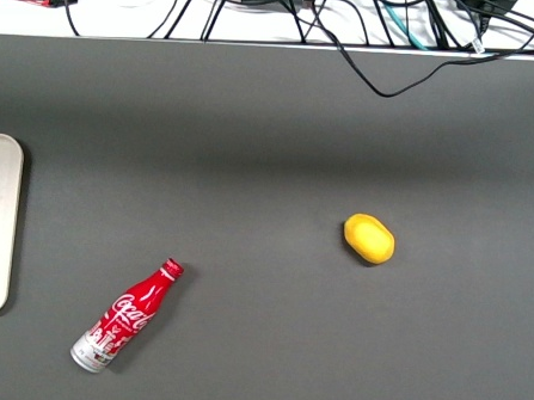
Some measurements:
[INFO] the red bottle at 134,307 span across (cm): 5
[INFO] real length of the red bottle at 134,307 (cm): 19
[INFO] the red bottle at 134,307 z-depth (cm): 64
